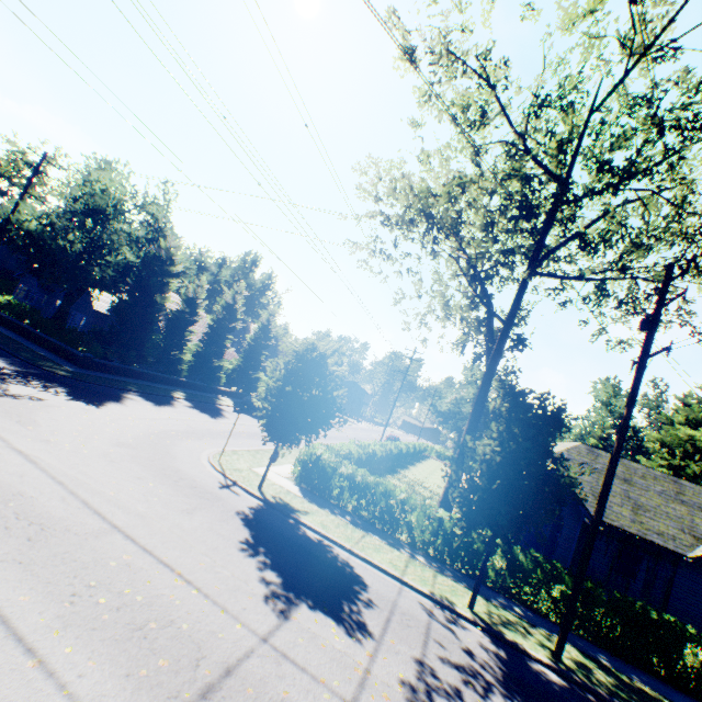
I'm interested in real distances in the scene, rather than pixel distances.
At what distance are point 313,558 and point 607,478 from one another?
878 cm

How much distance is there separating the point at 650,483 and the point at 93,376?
35.7 m

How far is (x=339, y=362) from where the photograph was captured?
15031mm

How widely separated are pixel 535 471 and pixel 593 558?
15.8 m

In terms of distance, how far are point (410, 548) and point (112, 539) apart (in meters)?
10.2

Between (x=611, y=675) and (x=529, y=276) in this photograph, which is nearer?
(x=611, y=675)

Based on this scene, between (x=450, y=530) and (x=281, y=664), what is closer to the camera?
(x=281, y=664)

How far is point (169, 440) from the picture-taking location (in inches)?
592

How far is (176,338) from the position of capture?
2855cm

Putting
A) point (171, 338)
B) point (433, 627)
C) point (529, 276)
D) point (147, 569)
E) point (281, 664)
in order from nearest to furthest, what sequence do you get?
point (281, 664), point (147, 569), point (433, 627), point (529, 276), point (171, 338)

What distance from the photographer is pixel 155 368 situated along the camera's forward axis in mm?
28812

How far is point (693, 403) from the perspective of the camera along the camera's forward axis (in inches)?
1992

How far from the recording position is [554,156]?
13.1 metres

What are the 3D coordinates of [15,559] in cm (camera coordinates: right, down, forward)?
(-561, 350, 588)

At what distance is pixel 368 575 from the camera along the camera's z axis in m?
10.3

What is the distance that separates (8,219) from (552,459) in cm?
3283

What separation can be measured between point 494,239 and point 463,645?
18.5 meters

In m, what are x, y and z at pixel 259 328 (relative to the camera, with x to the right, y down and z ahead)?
(-10.30, -2.53, 39.47)

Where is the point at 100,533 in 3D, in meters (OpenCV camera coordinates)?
(-5.27, 3.84, 7.39)

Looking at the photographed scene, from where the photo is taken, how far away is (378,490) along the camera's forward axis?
571 inches

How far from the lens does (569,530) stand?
19.8 metres

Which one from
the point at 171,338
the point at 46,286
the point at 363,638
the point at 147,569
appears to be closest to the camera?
the point at 147,569

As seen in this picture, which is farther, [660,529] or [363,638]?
[660,529]
